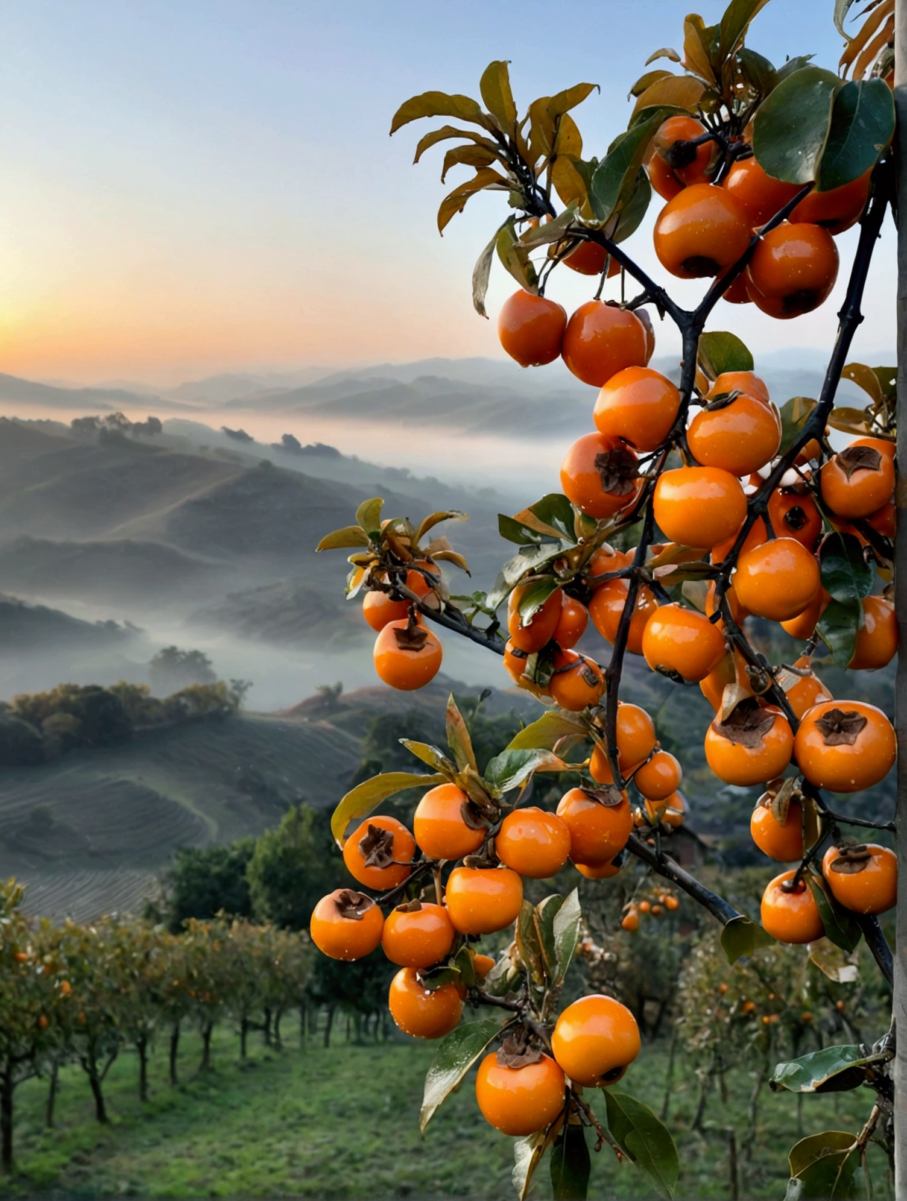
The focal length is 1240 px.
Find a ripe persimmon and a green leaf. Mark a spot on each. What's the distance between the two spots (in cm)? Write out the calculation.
Ripe persimmon: at (845, 746), depth ≈ 79.4 cm
Green leaf: at (375, 797), depth ≈ 95.0 cm
Difference in the image plane ≈ 31.5 cm
Depth difference = 95.0 − 79.4 = 15.6 cm
Distance = √(difference in the image plane² + depth difference²) = √(31.5² + 15.6²) = 35.2 cm
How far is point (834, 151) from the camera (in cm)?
74.7
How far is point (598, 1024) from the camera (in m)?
0.843
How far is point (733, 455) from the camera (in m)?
0.793
